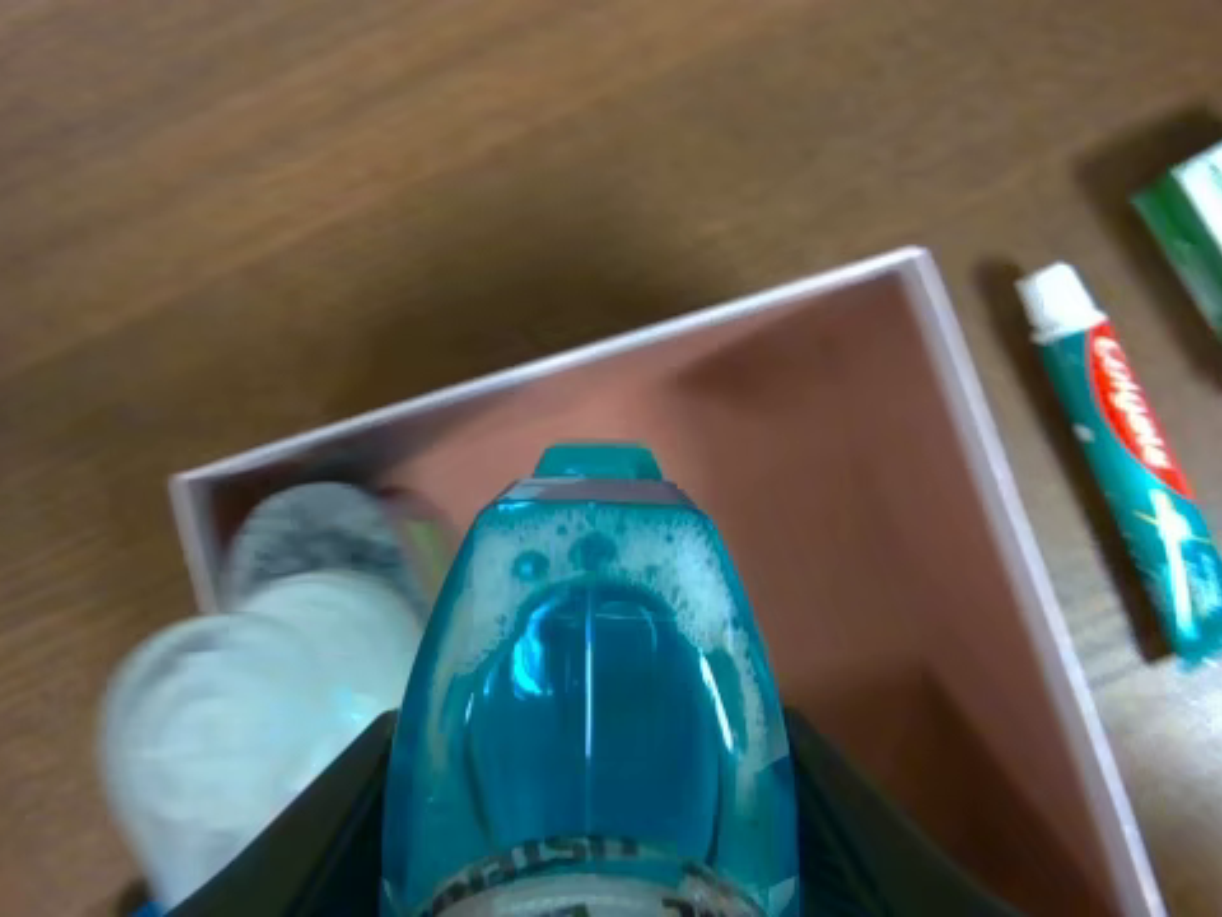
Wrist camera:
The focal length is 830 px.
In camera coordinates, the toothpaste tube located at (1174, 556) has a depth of 27.4 centimeters.
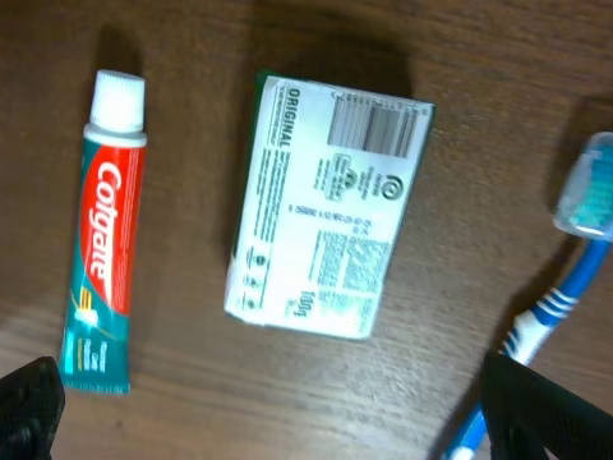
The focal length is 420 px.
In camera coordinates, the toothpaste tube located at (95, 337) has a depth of 17.6 centimeters.
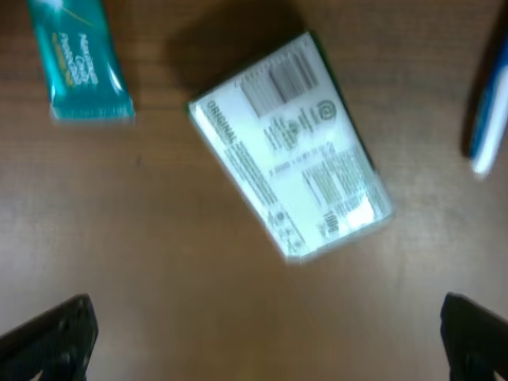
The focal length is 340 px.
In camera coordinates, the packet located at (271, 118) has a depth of 13.0 centimeters.
